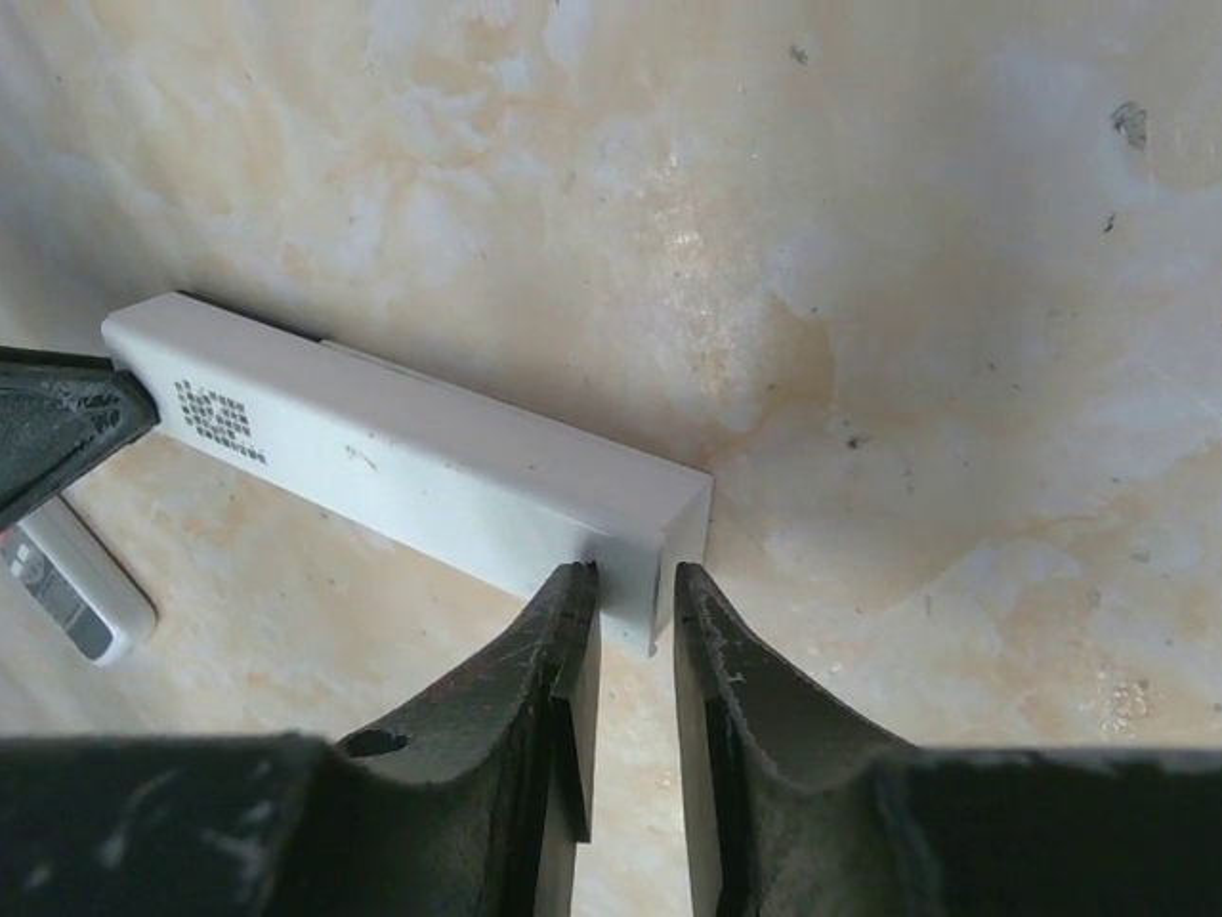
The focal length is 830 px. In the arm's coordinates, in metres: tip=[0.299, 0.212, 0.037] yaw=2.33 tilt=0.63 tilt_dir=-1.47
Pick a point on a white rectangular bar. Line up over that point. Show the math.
White rectangular bar: pixel (510, 495)
Going straight down, the gripper lands at: (633, 577)
Error right in the picture: about -0.024 m
Error up in the picture: about 0.012 m
Picture right, in the arm's axes = (cos(yaw), sin(yaw)) = (cos(2.33), sin(2.33)) = (-0.688, 0.725)
Picture up, in the arm's axes = (-sin(yaw), cos(yaw)) = (-0.725, -0.688)
Move = error right * picture right + error up * picture up = -0.024 * (-0.688, 0.725) + 0.012 * (-0.725, -0.688) = (0.008, -0.026) m
New position = tip + move = (0.299, 0.212) + (0.008, -0.026) = (0.307, 0.186) m
Length of the move = sqrt(0.008^2 + (-0.026)^2) = 0.027 m
Already lined up (within 0.02 m)? 0.027 >= 0.02, so no
